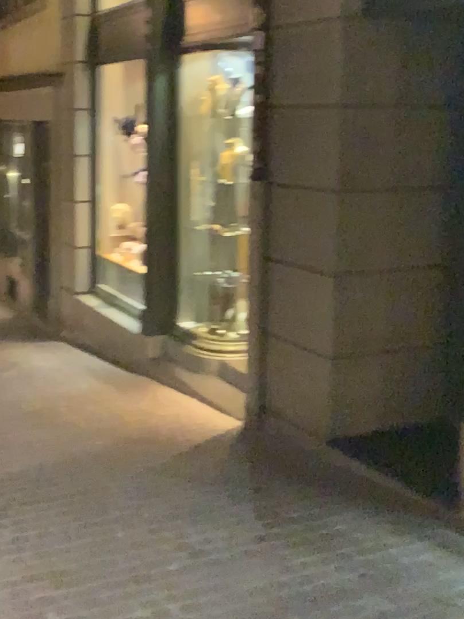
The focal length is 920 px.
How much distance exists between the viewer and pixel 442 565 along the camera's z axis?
12.8 feet

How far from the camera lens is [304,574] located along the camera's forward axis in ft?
12.6

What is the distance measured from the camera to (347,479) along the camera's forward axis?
4.91 meters

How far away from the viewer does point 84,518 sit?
175 inches

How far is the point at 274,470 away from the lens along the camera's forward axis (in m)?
5.07

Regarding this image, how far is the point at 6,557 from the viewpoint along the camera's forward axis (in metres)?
4.00

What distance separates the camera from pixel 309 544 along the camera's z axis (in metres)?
4.13
